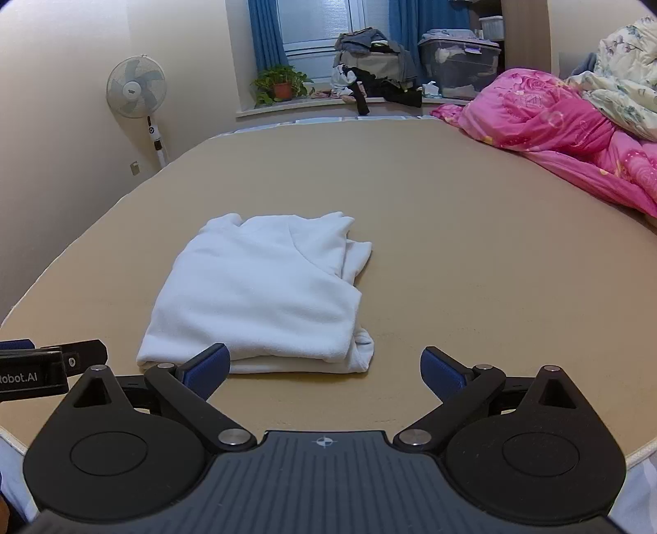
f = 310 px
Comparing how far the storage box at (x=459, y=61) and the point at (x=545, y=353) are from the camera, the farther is the storage box at (x=459, y=61).
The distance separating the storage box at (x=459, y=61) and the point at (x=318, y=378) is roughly 217 centimeters.
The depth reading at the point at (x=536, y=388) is 7 centimeters.
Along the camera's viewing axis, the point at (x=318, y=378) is 26 centimeters out.
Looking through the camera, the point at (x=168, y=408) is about 7 centimeters away.
